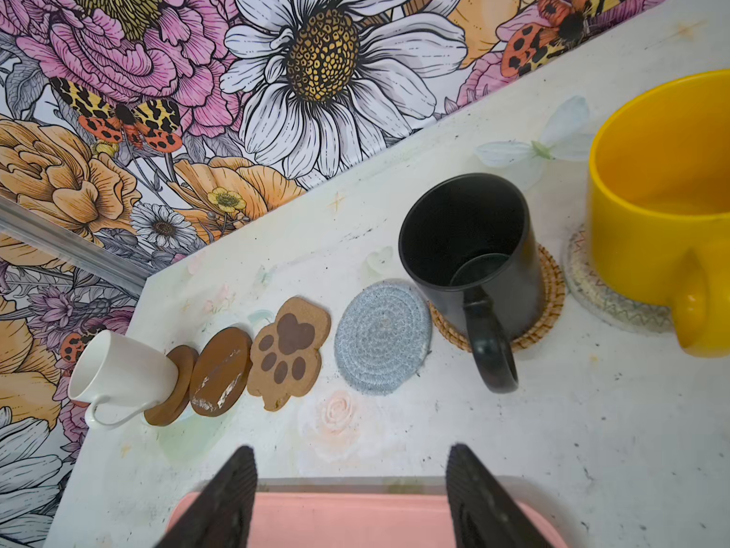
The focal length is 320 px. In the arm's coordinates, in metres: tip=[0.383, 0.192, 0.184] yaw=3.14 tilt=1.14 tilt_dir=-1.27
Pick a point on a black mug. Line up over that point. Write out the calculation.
Black mug: pixel (468, 249)
Where the gripper would land: (486, 483)
Offset right in the image ≈ 0.030 m (measured in the arm's xy plane; from this camera angle, the point appears left of the landing spot)
Offset up in the image ≈ 0.155 m
Image right, in the arm's axes = (cos(yaw), sin(yaw)) = (cos(3.14), sin(3.14)) = (-1.000, 0.002)
Image up, in the arm's axes = (-sin(yaw), cos(yaw)) = (-0.002, -1.000)
Move = offset right · image right + offset up · image up = 0.030 · (-1.000, 0.002) + 0.155 · (-0.002, -1.000) = (-0.030, -0.155) m
Goal = tip + move = (0.383, 0.192) + (-0.030, -0.155) = (0.353, 0.037) m
Distance to move = √((-0.030)² + (-0.155)²) = 0.158 m
Already lined up (within 0.02 m)? 0.158 ≥ 0.02, so no
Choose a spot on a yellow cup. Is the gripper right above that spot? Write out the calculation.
Yellow cup: pixel (700, 157)
Where the gripper would land: (486, 483)
Offset right in the image ≈ 0.166 m
Offset up in the image ≈ 0.143 m
Image right, in the arm's axes = (cos(yaw), sin(yaw)) = (cos(3.14), sin(3.14)) = (-1.000, 0.002)
Image up, in the arm's axes = (-sin(yaw), cos(yaw)) = (-0.002, -1.000)
Move = offset right · image right + offset up · image up = 0.166 · (-1.000, 0.002) + 0.143 · (-0.002, -1.000) = (-0.166, -0.143) m
Goal = tip + move = (0.383, 0.192) + (-0.166, -0.143) = (0.217, 0.049) m
Distance to move = √((-0.166)² + (-0.143)²) = 0.219 m
Lined up (within 0.02 m)? 0.219 ≥ 0.02, so no
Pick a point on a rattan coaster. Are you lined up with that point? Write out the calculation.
Rattan coaster: pixel (556, 289)
Where the gripper would land: (486, 483)
Offset right in the image ≈ 0.081 m
Offset up in the image ≈ 0.117 m
Image right, in the arm's axes = (cos(yaw), sin(yaw)) = (cos(3.14), sin(3.14)) = (-1.000, 0.002)
Image up, in the arm's axes = (-sin(yaw), cos(yaw)) = (-0.002, -1.000)
Move = offset right · image right + offset up · image up = 0.081 · (-1.000, 0.002) + 0.117 · (-0.002, -1.000) = (-0.081, -0.117) m
Goal = tip + move = (0.383, 0.192) + (-0.081, -0.117) = (0.302, 0.075) m
Distance to move = √((-0.081)² + (-0.117)²) = 0.142 m
Lined up (within 0.02 m)? 0.142 ≥ 0.02, so no
